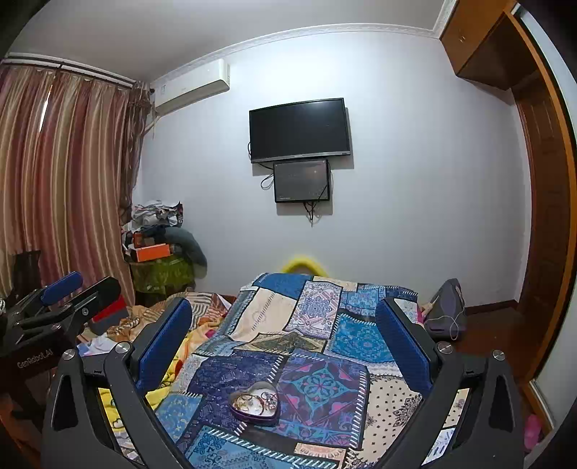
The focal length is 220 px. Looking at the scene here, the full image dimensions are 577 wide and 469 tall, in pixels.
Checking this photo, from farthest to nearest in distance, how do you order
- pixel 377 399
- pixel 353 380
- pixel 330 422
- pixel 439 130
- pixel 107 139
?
pixel 107 139, pixel 439 130, pixel 353 380, pixel 377 399, pixel 330 422

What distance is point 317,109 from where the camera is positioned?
1380 mm

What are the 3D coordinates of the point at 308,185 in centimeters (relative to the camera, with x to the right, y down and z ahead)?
(18.5, -36.3, 148.9)

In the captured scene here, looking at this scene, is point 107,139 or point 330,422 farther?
point 107,139

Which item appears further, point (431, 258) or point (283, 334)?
point (431, 258)

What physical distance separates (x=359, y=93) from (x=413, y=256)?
1.273m

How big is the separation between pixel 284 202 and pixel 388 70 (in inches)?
54.15

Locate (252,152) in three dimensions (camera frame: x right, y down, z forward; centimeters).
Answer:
(-21.4, -63.9, 156.5)

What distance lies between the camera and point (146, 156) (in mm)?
1971

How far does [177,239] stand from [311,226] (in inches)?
41.83

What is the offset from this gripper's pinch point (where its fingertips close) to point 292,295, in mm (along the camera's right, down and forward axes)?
(44, 198, 776)

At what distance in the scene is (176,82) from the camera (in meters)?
1.591

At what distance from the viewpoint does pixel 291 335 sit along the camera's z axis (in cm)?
64.0

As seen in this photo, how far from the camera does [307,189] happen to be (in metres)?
1.498

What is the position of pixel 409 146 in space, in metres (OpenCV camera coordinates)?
(0.910, -0.656, 1.301)

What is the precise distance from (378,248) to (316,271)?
49.3 cm

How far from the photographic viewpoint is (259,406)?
0.334m

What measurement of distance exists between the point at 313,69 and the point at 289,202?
3.665 ft

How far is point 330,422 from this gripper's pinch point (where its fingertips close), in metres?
0.367

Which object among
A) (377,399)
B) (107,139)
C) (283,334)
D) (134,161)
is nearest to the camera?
(377,399)

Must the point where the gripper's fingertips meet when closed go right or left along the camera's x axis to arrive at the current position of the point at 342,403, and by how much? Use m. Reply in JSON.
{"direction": "right", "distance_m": 0.119}

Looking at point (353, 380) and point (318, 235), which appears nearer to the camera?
point (353, 380)

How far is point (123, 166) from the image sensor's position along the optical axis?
1724 mm

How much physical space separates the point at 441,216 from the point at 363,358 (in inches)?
51.13

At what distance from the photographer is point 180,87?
1.587 meters

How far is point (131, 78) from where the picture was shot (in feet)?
5.081

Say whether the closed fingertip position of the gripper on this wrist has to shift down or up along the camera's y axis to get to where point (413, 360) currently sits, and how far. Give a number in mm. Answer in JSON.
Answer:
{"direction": "down", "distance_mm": 19}
